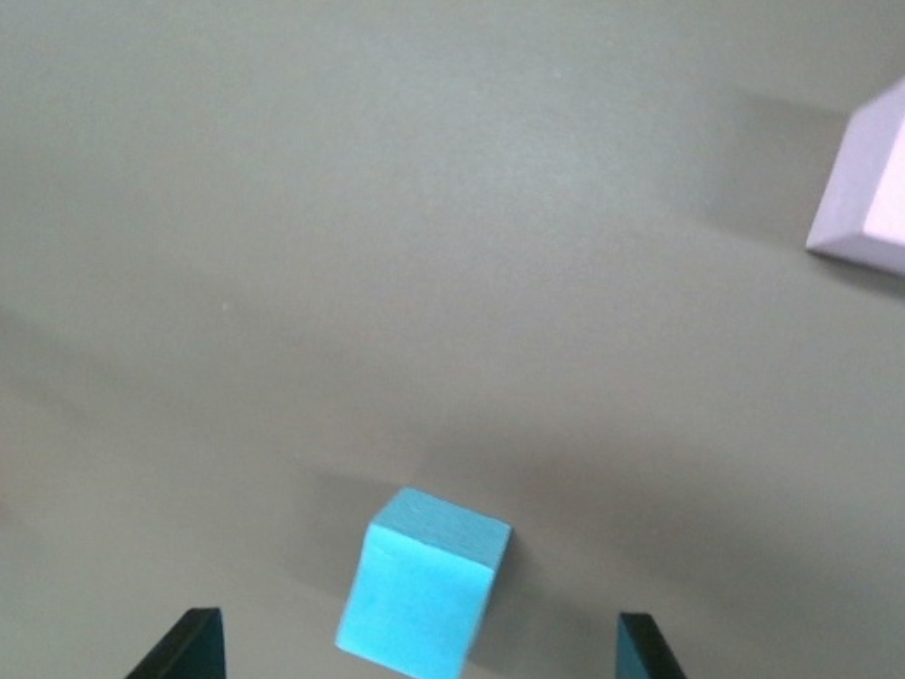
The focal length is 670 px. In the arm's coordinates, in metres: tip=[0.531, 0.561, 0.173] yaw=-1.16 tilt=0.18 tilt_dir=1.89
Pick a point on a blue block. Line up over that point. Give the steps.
Blue block: at (429, 562)
Spot straight below the gripper: (509, 466)
Offset right in the image ≈ -0.029 m
Offset up in the image ≈ -0.030 m
Image right, in the arm's axes = (cos(yaw), sin(yaw)) = (cos(-1.16), sin(-1.16)) = (0.399, -0.917)
Image up, in the arm's axes = (-sin(yaw), cos(yaw)) = (0.917, 0.399)
Move = offset right × image right + offset up × image up = -0.029 × (0.399, -0.917) + (-0.030) × (0.917, 0.399) = (-0.039, 0.015) m
Goal = tip + move = (0.531, 0.561) + (-0.039, 0.015) = (0.492, 0.576) m
Length of the move = √((-0.039)² + 0.015²) = 0.042 m
Lined up before the move (within 0.02 m)? 0.042 ≥ 0.02, so no
